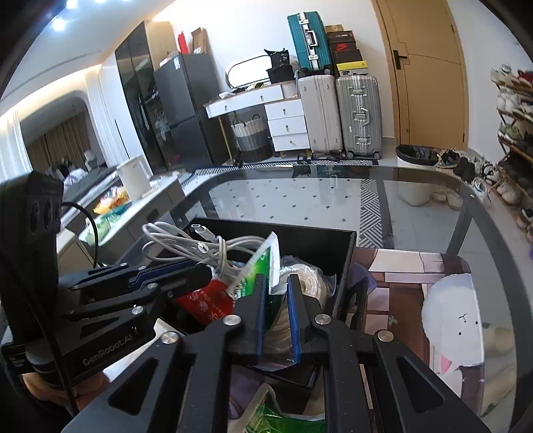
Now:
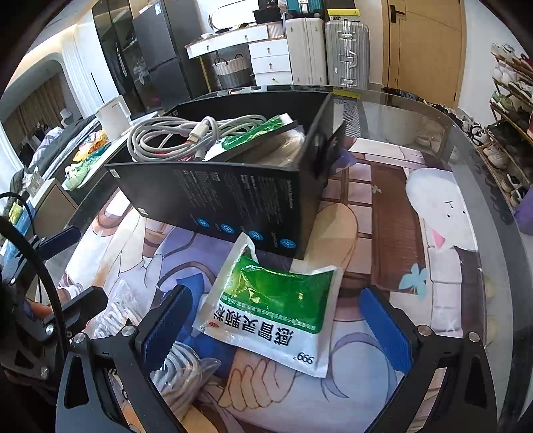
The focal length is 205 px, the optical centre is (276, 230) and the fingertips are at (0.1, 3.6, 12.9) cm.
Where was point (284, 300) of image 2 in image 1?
out of view
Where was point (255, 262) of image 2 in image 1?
[276, 409]
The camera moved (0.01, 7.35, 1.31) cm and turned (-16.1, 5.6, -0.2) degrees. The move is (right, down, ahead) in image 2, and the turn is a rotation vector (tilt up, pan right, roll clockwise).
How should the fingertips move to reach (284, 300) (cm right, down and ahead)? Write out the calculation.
Match in image 1: out of view, so can't triangulate
Depth ≈ 10.7 cm
Right of the camera = (x − centre x) × depth ÷ focal length = (284 − 276) × 10.7 ÷ 205 = 0.4 cm
Down from the camera = (y − centre y) × depth ÷ focal length = (300 − 230) × 10.7 ÷ 205 = 3.7 cm
From the fingertips = (right, down, depth) − fingertips = (0.4, 3.7, 10.7) − (0.1, 3.6, 12.9) = (0.3, 0.1, -2.2) cm
Between the fingers? yes
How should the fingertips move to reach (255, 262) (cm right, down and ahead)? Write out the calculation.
Match in image 1: (276, 409)
Lens distortion: too large to triangulate
Depth ≈ 12.0 cm
Right of the camera = (x − centre x) × depth ÷ focal length = (255 − 276) × 12.0 ÷ 205 = -1.2 cm
Down from the camera = (y − centre y) × depth ÷ focal length = (262 − 230) × 12.0 ÷ 205 = 1.9 cm
From the fingertips = (right, down, depth) − fingertips = (-1.2, 1.9, 12.0) − (0.1, 3.6, 12.9) = (-1.3, -1.7, -0.9) cm
Between the fingers? no
